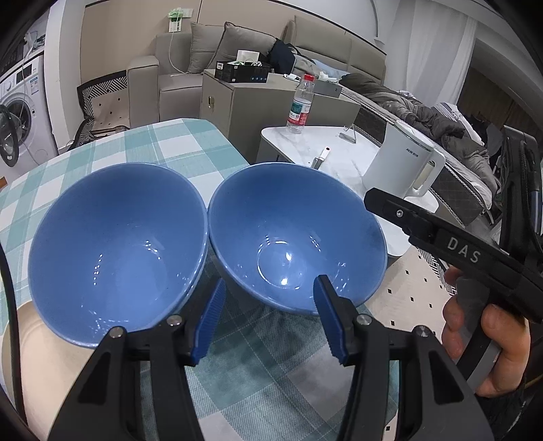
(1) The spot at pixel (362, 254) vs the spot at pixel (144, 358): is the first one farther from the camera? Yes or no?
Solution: Yes
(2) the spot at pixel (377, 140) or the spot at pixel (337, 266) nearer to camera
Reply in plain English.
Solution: The spot at pixel (337, 266) is closer to the camera.
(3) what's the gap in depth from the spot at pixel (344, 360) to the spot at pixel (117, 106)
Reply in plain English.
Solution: 46.6 in farther.
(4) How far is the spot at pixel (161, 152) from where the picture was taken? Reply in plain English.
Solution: Maybe 13.3 in.
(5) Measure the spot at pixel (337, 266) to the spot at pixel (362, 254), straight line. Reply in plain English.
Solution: 1.2 in or so.
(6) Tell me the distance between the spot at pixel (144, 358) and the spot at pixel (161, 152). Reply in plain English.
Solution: About 14.7 in.
